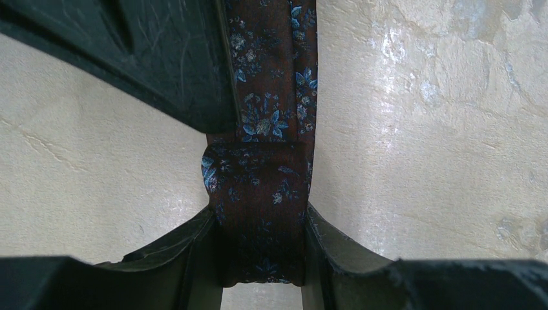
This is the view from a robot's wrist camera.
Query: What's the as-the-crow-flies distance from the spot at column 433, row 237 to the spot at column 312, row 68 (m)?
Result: 0.116
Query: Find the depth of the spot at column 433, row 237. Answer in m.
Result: 0.156
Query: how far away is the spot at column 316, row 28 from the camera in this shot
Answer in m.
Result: 0.144
